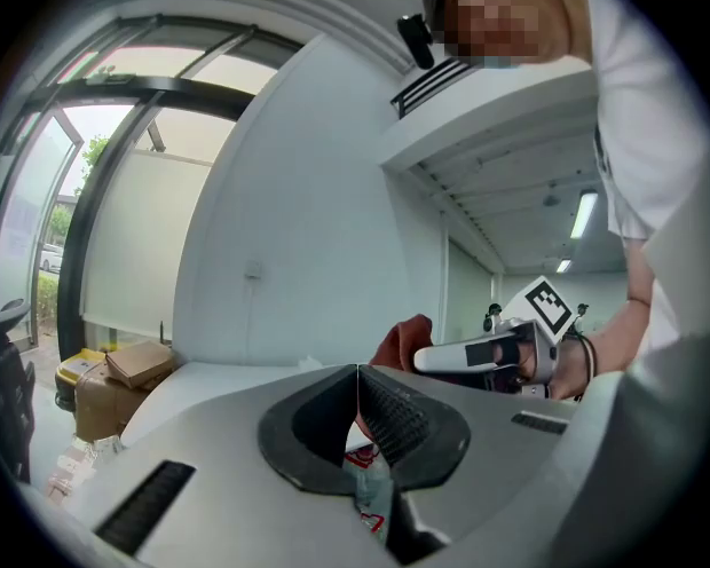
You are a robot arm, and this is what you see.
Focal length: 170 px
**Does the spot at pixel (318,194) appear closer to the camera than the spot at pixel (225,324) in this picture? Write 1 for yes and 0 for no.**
0

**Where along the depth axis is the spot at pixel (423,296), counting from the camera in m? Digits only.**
1.710

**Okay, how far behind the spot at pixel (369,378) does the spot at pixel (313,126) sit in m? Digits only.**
0.910

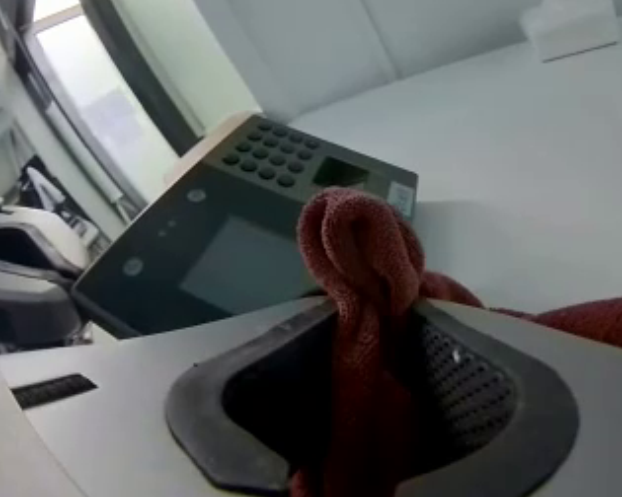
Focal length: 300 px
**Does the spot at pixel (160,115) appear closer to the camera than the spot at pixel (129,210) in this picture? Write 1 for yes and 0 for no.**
1

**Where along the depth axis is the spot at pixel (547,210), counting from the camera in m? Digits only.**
0.137

